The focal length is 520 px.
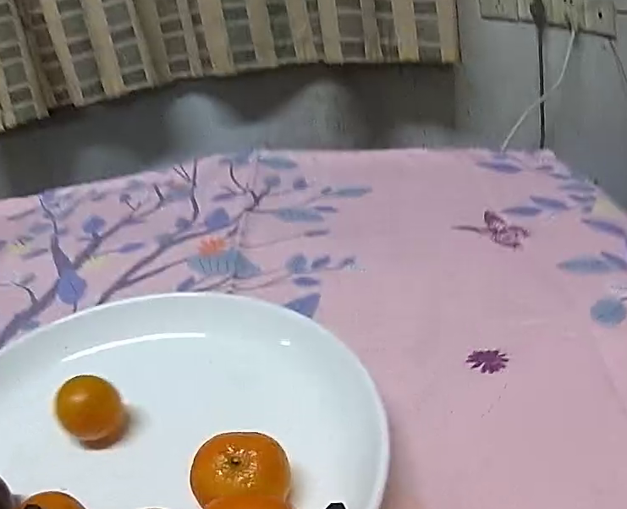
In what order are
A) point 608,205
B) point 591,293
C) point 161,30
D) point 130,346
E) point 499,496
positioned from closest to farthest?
1. point 499,496
2. point 130,346
3. point 591,293
4. point 608,205
5. point 161,30

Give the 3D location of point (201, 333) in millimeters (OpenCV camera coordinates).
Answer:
(-70, 49, 318)

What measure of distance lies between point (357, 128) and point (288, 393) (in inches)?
35.16

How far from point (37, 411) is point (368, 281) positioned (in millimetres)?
253

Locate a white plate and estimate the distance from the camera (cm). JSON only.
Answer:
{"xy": [318, 381], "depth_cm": 26.8}

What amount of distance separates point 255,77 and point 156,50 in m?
0.20

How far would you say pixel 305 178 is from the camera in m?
0.60

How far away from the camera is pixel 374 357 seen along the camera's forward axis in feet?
1.03

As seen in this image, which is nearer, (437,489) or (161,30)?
(437,489)

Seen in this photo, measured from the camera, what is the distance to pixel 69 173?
1.09 m

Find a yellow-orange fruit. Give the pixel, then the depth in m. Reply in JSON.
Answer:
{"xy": [87, 408], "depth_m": 0.237}

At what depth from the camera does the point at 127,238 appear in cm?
48.7

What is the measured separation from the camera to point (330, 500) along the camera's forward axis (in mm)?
209

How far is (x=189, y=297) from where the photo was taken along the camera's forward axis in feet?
1.08

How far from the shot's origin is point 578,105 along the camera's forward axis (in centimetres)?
104.7

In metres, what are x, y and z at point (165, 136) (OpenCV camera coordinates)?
(-0.302, -0.262, 1.075)

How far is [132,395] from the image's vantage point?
0.930 ft

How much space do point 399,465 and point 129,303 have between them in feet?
0.67

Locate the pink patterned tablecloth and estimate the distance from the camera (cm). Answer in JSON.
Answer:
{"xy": [563, 415], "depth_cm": 25.7}

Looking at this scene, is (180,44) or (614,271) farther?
(180,44)
